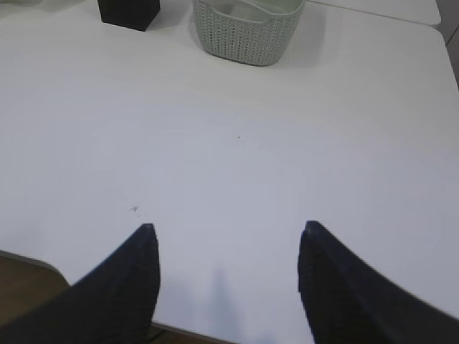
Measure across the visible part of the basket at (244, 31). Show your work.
Physical size ≈ 13.4 cm
Edge pixels: (198, 33), (292, 33)
Size in the image = 292 - 198 = 94 px
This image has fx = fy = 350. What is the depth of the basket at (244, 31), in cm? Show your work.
Depth = focal length · physical size / size in the image = 350 · 13.4 / 94 = 49.9 cm
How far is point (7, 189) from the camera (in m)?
0.36
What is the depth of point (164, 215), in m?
0.36
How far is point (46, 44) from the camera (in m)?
0.51
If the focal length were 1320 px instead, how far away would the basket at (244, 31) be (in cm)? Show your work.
Depth = focal length · physical size / size in the image = 1320 · 13.4 / 94 = 188.2 cm
